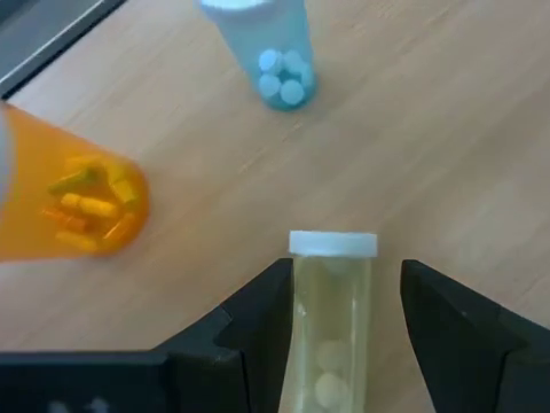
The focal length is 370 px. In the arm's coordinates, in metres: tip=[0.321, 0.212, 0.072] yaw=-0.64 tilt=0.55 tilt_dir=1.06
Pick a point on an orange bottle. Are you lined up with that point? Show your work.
Orange bottle: pixel (54, 207)
Going straight down, the gripper lands at: (348, 275)
Gap right in the image: about -0.079 m
Gap up in the image: about 0.017 m
Image right, in the arm's axes = (cos(yaw), sin(yaw)) = (cos(-0.64), sin(-0.64)) = (0.802, -0.597)
Image up, in the arm's axes = (-sin(yaw), cos(yaw)) = (0.597, 0.802)
Move = gap right * image right + gap up * image up = -0.079 * (0.802, -0.597) + 0.017 * (0.597, 0.802) = (-0.053, 0.061) m
Goal = tip + move = (0.321, 0.212) + (-0.053, 0.061) = (0.268, 0.273) m
Length of the move = sqrt((-0.053)^2 + 0.061^2) = 0.081 m
Lined up (within 0.02 m)? 0.081 >= 0.02, so no
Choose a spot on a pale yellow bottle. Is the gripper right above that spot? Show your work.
Pale yellow bottle: pixel (328, 327)
Going straight down, the gripper lands at: (348, 275)
Gap right in the image: about -0.007 m
Gap up in the image: about -0.018 m
Image right, in the arm's axes = (cos(yaw), sin(yaw)) = (cos(-0.64), sin(-0.64)) = (0.802, -0.597)
Image up, in the arm's axes = (-sin(yaw), cos(yaw)) = (0.597, 0.802)
Move = gap right * image right + gap up * image up = -0.007 * (0.802, -0.597) + (-0.018) * (0.597, 0.802) = (-0.016, -0.010) m
Goal = tip + move = (0.321, 0.212) + (-0.016, -0.010) = (0.305, 0.202) m
Length of the move = sqrt((-0.016)^2 + (-0.010)^2) = 0.019 m
Lined up (within 0.02 m)? 0.019 < 0.02, so yes
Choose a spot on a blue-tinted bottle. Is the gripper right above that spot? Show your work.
Blue-tinted bottle: pixel (272, 52)
Going straight down, the gripper lands at: (348, 275)
Gap right in the image: about -0.021 m
Gap up in the image: about 0.059 m
Image right, in the arm's axes = (cos(yaw), sin(yaw)) = (cos(-0.64), sin(-0.64)) = (0.802, -0.597)
Image up, in the arm's axes = (-sin(yaw), cos(yaw)) = (0.597, 0.802)
Move = gap right * image right + gap up * image up = -0.021 * (0.802, -0.597) + 0.059 * (0.597, 0.802) = (0.018, 0.060) m
Goal = tip + move = (0.321, 0.212) + (0.018, 0.060) = (0.339, 0.272) m
Length of the move = sqrt(0.018^2 + 0.060^2) = 0.063 m
Lined up (within 0.02 m)? 0.063 >= 0.02, so no
